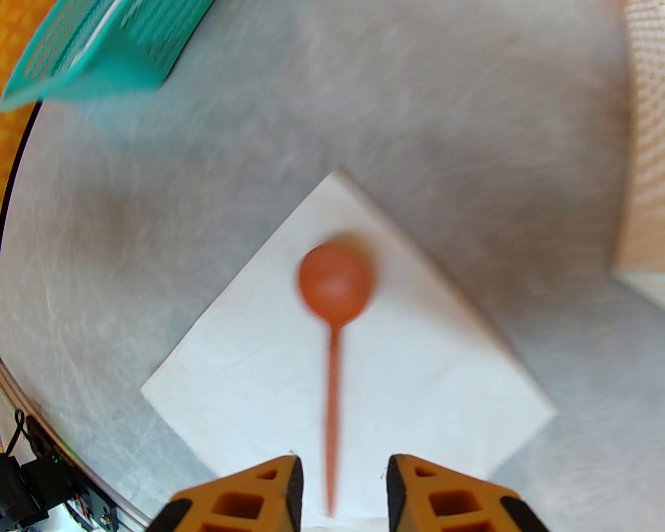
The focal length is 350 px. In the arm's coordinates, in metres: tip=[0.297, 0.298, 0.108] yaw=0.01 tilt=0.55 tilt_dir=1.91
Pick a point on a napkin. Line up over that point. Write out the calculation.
Napkin: at (250, 374)
Where the gripper would land: (377, 380)
Offset right in the picture ≈ -0.079 m
Offset up in the picture ≈ 0.000 m
Picture right, in the arm's axes = (cos(yaw), sin(yaw)) = (cos(0.01), sin(0.01)) = (1.000, 0.010)
Picture up, in the arm's axes = (-sin(yaw), cos(yaw)) = (-0.010, 1.000)
Move = offset right * picture right + offset up * picture up = -0.079 * (1.000, 0.010) + 0.000 * (-0.010, 1.000) = (-0.079, -0.001) m
New position = tip + move = (0.297, 0.298) + (-0.079, -0.001) = (0.218, 0.297) m
Length of the move = sqrt((-0.079)^2 + (-0.001)^2) = 0.079 m
Lined up before moving (within 0.02 m)? 0.079 >= 0.02, so no
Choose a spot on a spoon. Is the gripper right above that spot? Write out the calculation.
Spoon: at (335, 283)
Where the gripper would land: (377, 380)
Offset right in the picture ≈ -0.019 m
Offset up in the picture ≈ 0.054 m
Picture right, in the arm's axes = (cos(yaw), sin(yaw)) = (cos(0.01), sin(0.01)) = (1.000, 0.010)
Picture up, in the arm's axes = (-sin(yaw), cos(yaw)) = (-0.010, 1.000)
Move = offset right * picture right + offset up * picture up = -0.019 * (1.000, 0.010) + 0.054 * (-0.010, 1.000) = (-0.020, 0.054) m
New position = tip + move = (0.297, 0.298) + (-0.020, 0.054) = (0.277, 0.352) m
Length of the move = sqrt((-0.020)^2 + 0.054^2) = 0.058 m
Lined up (within 0.02 m)? 0.058 >= 0.02, so no
